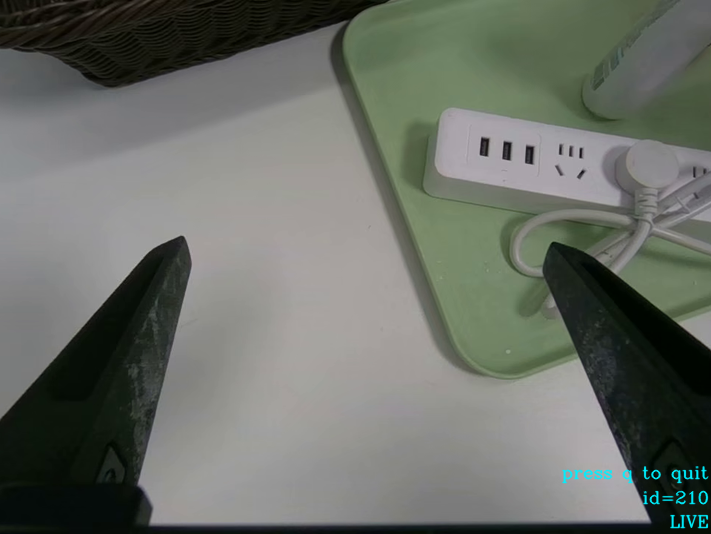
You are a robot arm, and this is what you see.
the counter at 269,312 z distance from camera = 29.3 centimeters
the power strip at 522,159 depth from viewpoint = 29.6 centimeters
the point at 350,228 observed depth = 31.1 centimeters
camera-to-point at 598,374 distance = 10.4 centimeters
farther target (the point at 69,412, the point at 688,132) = the point at 688,132
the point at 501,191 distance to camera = 29.8 centimeters
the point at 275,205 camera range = 31.0 centimeters
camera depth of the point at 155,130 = 31.6 centimeters
